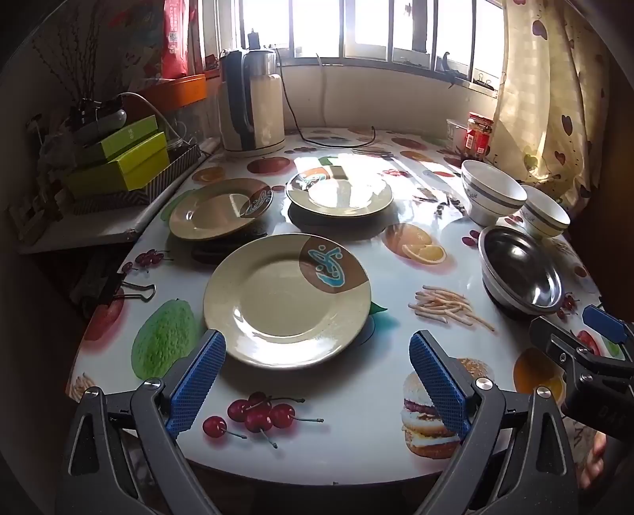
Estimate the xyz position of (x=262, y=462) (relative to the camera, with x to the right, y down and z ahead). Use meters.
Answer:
(-0.036, 0.133, 0.122)

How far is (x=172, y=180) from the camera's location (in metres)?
0.423

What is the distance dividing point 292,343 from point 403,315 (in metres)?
0.101

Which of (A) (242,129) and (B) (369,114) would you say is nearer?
(A) (242,129)

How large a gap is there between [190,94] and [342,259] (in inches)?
22.93

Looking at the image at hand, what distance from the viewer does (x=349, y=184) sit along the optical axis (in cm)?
35.3

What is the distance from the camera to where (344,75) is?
0.534 m

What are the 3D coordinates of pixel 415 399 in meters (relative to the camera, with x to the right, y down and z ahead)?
(0.075, 0.100, 0.151)

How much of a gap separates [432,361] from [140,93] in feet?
2.298

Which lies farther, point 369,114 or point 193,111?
point 369,114

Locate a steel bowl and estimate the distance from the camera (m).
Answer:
(521,271), 0.225 m

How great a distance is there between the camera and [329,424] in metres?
0.143

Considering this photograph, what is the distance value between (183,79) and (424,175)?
59.5cm

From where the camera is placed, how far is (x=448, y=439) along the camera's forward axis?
12.4 cm

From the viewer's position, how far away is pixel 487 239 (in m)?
0.226

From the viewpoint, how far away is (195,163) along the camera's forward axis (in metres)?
0.501

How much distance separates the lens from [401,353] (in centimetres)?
17.9

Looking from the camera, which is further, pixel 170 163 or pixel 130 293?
pixel 170 163

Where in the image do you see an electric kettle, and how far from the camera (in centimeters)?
[254, 103], 39.4 centimeters
